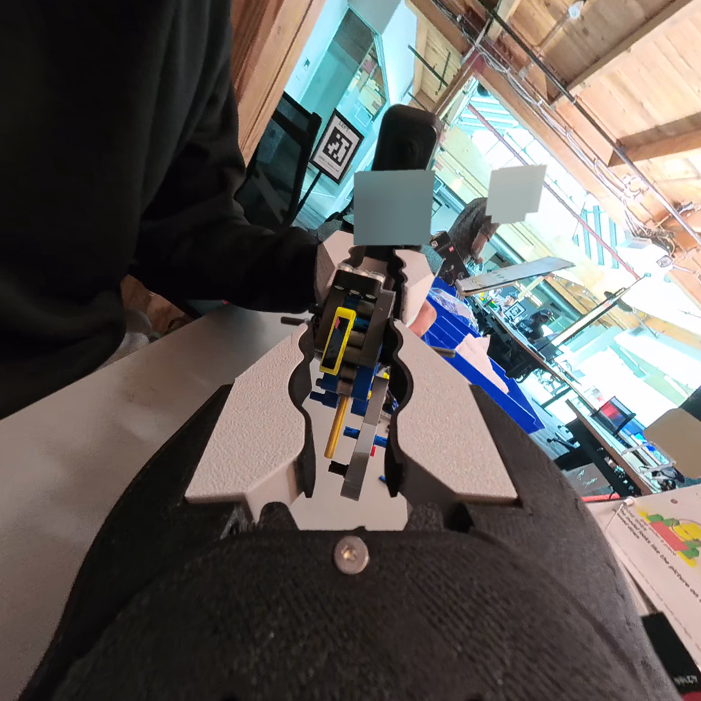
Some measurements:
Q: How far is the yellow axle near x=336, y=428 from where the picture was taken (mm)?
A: Roughly 147 mm from the viewpoint.
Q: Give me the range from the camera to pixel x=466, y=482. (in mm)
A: Roughly 65 mm from the viewpoint.
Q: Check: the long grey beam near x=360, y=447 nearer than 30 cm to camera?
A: yes
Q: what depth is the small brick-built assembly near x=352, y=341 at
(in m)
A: About 0.138 m.
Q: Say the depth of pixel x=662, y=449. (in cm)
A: 156.6 cm.
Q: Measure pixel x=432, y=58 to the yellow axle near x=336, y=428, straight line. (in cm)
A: I'd say 652.2 cm.
